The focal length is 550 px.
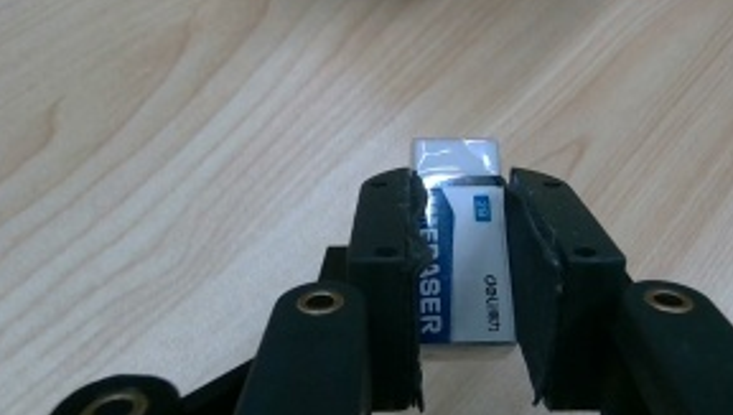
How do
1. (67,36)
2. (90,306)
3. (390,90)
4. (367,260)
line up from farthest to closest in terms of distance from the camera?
(67,36)
(390,90)
(90,306)
(367,260)

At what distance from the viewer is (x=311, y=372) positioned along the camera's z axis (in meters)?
0.064

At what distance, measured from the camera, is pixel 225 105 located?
180 mm

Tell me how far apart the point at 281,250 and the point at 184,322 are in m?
0.030

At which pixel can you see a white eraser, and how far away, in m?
(464,243), 0.111 m

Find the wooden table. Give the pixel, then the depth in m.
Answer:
(138, 118), 0.180 m

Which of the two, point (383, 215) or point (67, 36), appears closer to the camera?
point (383, 215)

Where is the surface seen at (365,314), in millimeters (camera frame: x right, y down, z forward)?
(0, 15, 75)

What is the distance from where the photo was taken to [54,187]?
169 millimetres

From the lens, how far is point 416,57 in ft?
0.605

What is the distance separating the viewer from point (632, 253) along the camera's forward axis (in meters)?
0.145

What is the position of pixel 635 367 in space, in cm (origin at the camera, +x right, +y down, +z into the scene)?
(3.5, 2.1, 6.8)

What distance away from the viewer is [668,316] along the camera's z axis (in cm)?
6.9

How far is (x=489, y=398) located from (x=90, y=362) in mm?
99

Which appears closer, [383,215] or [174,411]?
[174,411]

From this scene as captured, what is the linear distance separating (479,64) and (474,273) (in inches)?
3.82

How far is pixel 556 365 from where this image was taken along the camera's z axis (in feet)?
0.267

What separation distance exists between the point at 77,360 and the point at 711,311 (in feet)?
0.462

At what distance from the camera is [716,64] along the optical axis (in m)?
0.175
